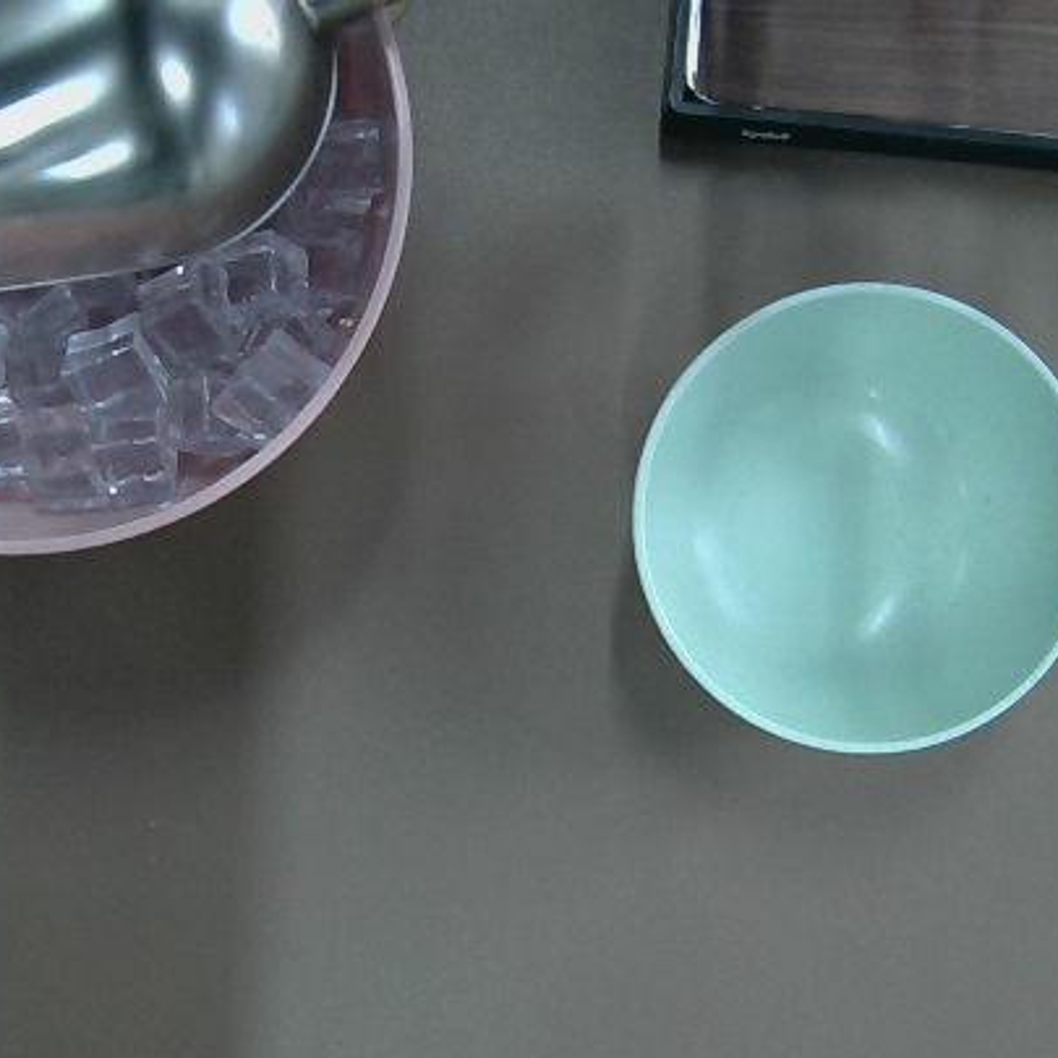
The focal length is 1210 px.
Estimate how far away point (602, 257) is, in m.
0.402
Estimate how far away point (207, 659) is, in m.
0.397
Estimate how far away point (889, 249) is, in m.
0.406
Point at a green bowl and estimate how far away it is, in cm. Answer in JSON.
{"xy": [871, 484], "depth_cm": 39.5}
